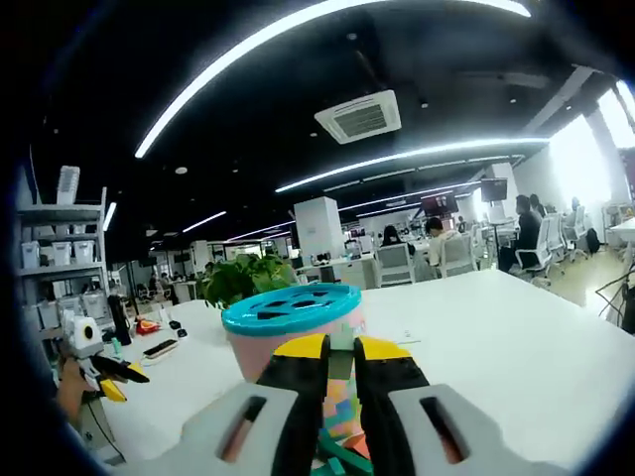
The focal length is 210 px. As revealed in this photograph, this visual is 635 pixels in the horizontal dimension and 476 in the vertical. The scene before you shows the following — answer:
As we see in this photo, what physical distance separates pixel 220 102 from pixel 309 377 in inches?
99.91

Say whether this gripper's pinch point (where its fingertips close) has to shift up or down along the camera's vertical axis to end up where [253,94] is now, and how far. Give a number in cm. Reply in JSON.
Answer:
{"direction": "up", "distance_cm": 163.0}

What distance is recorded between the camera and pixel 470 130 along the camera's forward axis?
280.5 cm

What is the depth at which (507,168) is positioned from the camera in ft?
14.15

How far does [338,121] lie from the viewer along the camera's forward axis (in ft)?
7.33

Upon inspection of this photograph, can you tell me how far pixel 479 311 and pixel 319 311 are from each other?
20.84 inches

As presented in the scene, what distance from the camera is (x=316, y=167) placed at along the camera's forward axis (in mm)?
3812

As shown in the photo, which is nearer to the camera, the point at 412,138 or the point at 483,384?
the point at 483,384

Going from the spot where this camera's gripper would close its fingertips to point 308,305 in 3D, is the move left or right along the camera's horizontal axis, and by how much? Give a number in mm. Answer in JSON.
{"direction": "left", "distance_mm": 48}

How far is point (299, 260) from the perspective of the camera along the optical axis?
538.8 cm

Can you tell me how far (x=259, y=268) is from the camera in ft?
2.36

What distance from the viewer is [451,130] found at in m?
2.86

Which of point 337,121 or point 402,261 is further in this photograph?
point 402,261

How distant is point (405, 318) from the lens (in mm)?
608

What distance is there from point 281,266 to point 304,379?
2.410 feet

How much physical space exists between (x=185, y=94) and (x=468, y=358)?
245.9 cm

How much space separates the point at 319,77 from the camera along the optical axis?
5.460 ft

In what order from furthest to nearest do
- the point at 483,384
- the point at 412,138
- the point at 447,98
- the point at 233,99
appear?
the point at 412,138
the point at 447,98
the point at 233,99
the point at 483,384

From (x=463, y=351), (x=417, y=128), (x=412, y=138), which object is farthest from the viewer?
(x=412, y=138)

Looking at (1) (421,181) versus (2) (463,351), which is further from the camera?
(1) (421,181)

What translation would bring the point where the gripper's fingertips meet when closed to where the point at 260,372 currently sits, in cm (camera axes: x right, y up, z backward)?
(-9.5, -9.1, -6.3)

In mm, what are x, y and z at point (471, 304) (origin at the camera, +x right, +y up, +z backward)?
(441, -203, -545)

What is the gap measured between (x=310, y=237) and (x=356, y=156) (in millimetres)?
2513

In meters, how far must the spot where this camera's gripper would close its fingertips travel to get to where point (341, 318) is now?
0.09

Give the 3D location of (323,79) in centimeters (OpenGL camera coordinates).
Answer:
(-11.5, 170.8, -170.2)

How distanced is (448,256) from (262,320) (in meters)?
2.47

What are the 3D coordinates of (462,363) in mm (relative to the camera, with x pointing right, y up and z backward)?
(246, -233, -294)
